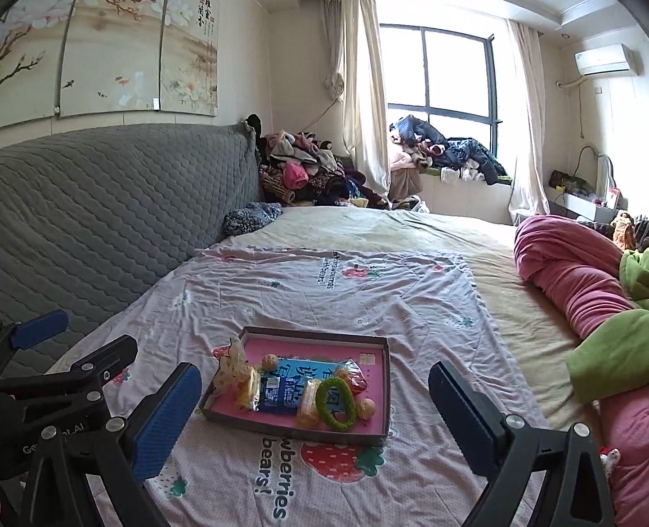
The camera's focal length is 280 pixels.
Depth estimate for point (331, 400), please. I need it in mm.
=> It's 429 mm away.
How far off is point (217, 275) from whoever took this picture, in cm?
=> I'd estimate 83.2 cm.
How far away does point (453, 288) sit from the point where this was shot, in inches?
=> Somewhere near 28.9 in.
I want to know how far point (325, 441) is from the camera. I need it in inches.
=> 13.8 in, roughly.
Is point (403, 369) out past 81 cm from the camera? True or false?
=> false
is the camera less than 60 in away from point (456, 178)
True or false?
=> false
